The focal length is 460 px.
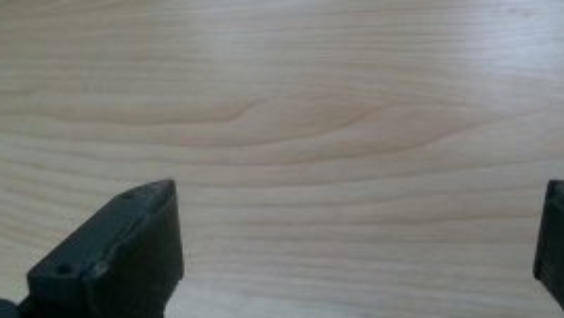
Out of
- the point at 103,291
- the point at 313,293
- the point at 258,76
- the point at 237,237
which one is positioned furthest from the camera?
the point at 258,76

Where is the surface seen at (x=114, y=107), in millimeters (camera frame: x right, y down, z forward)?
(-79, -24, 224)

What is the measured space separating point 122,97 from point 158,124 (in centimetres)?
3.4

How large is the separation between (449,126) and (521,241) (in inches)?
2.00

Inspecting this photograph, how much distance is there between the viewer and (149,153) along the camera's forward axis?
0.20 meters

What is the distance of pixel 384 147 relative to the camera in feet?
0.53

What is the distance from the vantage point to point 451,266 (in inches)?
5.02

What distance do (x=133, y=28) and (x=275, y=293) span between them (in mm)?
195

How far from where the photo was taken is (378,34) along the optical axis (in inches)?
8.12

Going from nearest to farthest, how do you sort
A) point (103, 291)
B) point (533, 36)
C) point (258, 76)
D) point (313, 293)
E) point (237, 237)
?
1. point (103, 291)
2. point (313, 293)
3. point (237, 237)
4. point (533, 36)
5. point (258, 76)

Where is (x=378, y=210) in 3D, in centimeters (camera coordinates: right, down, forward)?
(3.2, 1.7, 14.7)

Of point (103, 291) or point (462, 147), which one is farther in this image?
point (462, 147)

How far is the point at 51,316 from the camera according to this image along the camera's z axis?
0.07 m

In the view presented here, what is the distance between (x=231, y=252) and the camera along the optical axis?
15.2 cm

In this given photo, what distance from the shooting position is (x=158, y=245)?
3.41 inches

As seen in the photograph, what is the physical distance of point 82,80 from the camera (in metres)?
0.25

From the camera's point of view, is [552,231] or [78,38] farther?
[78,38]

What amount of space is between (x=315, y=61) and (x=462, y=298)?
0.404 feet

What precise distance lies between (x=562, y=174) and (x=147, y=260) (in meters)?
0.13

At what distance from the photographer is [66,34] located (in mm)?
287

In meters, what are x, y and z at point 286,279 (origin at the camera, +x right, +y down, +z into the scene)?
(0.001, 0.037, 0.140)

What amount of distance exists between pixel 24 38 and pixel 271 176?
0.22 meters

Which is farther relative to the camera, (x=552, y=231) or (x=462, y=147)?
(x=462, y=147)
